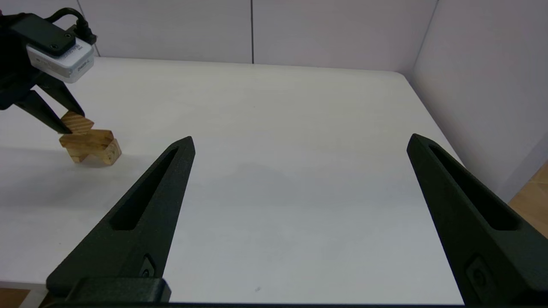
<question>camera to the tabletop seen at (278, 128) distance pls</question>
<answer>466 millimetres</answer>
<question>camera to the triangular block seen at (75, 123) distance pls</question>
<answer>360 millimetres</answer>
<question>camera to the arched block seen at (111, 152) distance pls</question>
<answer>383 millimetres</answer>
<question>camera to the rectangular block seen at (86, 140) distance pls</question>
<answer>367 millimetres</answer>
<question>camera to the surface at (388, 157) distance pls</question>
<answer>411 millimetres</answer>
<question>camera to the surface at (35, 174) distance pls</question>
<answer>374 millimetres</answer>
